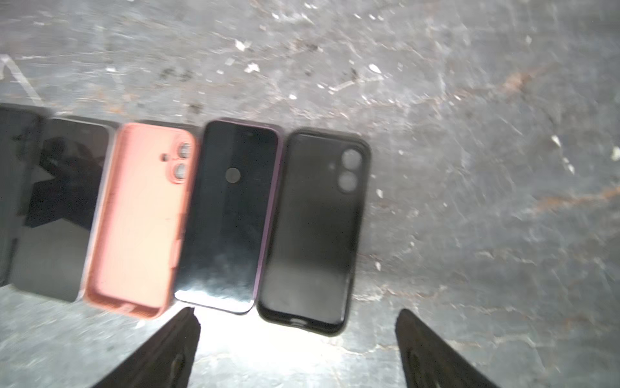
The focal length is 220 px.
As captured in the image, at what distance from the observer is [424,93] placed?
0.638ft

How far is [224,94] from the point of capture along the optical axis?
0.662 ft

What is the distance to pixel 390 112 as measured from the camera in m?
0.19

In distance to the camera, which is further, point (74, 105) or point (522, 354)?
point (74, 105)

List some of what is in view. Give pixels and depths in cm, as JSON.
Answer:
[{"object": "rubbery black case", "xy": [315, 231], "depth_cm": 18.5}]

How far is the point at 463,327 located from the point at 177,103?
1.007ft

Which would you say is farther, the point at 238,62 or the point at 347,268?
the point at 238,62

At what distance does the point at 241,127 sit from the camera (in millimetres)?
195

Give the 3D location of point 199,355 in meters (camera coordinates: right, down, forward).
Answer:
(-0.083, 0.126, 0.181)

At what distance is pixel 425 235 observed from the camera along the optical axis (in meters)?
0.18

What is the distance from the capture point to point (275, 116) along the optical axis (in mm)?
198

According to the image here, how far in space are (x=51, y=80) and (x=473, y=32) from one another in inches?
15.83

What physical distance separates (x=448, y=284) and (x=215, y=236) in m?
0.20

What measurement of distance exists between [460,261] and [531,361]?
87 millimetres

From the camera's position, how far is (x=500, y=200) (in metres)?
0.18

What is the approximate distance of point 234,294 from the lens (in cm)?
18.3

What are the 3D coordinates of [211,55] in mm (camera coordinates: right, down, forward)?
(-83, -123, 206)
